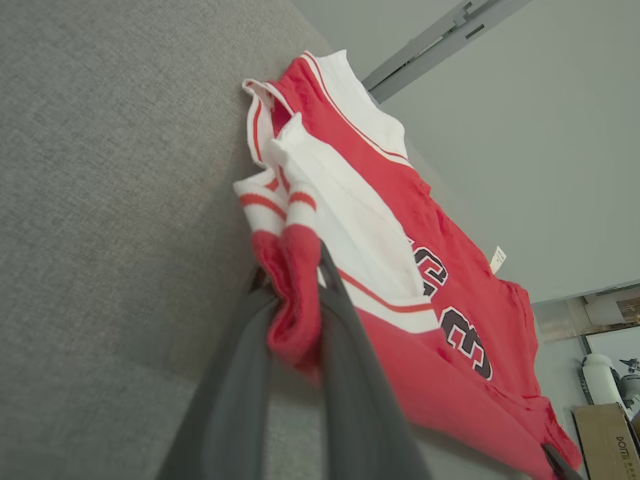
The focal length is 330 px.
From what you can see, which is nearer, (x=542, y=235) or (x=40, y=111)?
(x=40, y=111)

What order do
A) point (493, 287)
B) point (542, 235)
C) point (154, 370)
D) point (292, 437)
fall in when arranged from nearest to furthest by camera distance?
point (154, 370)
point (292, 437)
point (493, 287)
point (542, 235)

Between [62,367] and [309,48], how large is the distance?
30.6 centimetres

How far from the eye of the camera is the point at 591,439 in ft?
6.694

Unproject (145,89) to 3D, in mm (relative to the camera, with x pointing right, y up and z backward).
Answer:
(-83, 72, -143)

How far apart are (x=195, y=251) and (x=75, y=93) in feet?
0.269

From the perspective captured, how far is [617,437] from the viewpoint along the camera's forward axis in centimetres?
195.0

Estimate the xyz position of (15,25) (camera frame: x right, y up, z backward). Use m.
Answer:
(-0.120, 0.086, -0.108)

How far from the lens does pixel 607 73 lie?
2.194 ft

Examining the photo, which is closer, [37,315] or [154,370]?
[37,315]

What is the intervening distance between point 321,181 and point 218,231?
75 mm

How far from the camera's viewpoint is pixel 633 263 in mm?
1027

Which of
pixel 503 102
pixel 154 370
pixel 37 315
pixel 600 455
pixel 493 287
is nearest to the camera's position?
pixel 37 315

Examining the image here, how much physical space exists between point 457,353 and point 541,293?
1.143 meters

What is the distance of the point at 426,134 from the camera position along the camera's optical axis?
822mm

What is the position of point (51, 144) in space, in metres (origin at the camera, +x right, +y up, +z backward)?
(-0.100, 0.036, -0.108)

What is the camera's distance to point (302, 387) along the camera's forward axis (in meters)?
0.164

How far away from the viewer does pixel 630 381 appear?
2734 millimetres

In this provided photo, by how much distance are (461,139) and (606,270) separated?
26.84 inches

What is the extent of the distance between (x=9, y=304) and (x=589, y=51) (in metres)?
0.919

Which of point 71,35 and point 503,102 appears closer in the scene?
point 71,35

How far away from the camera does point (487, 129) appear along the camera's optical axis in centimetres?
79.0

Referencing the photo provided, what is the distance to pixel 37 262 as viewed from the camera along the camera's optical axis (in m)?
0.097
